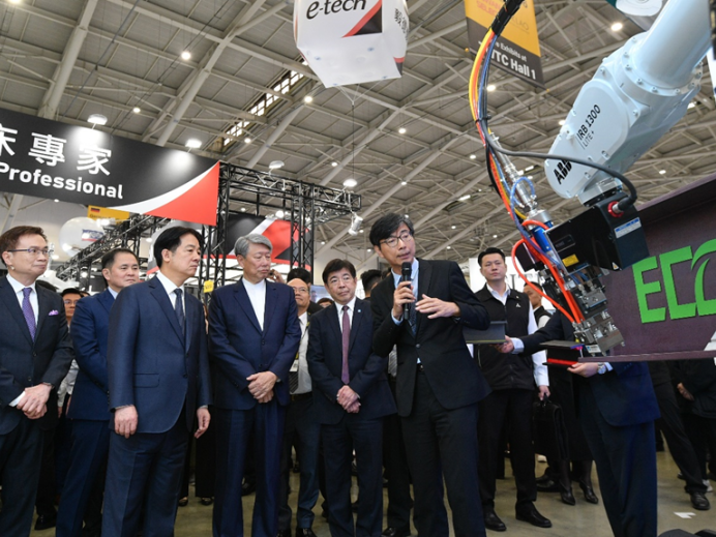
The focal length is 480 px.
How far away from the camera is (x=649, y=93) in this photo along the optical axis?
0.91 meters

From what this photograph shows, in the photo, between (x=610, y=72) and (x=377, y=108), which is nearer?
(x=610, y=72)

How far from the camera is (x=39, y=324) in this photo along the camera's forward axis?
2555mm

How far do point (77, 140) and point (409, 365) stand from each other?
4.55 m

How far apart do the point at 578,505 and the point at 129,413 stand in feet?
9.19

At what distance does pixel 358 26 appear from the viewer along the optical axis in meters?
2.34

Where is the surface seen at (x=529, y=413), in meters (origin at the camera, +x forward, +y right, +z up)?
(3.07, 1.11, -0.94)

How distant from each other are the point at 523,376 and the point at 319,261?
17871mm

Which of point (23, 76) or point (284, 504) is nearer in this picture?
point (284, 504)

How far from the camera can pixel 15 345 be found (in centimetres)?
244

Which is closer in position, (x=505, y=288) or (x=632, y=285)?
(x=632, y=285)

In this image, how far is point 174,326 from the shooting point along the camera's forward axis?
90.6 inches

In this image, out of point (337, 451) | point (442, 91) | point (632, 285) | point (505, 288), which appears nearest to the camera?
point (632, 285)

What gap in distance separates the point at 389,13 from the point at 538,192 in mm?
16615

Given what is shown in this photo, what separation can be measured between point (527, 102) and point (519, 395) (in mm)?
10777

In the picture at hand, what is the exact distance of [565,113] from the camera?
1228 centimetres

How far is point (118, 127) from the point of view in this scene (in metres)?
12.4

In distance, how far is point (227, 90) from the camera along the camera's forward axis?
11.3 m

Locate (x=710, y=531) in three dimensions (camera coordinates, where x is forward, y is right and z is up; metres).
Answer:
(0.85, 0.64, -0.48)

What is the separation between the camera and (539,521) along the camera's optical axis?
2709 mm

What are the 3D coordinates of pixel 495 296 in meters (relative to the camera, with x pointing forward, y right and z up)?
(3.22, 0.93, -0.19)

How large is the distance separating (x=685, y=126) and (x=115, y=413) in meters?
14.3

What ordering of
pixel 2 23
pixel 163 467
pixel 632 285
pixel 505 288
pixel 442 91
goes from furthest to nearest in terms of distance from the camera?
pixel 442 91
pixel 2 23
pixel 505 288
pixel 163 467
pixel 632 285
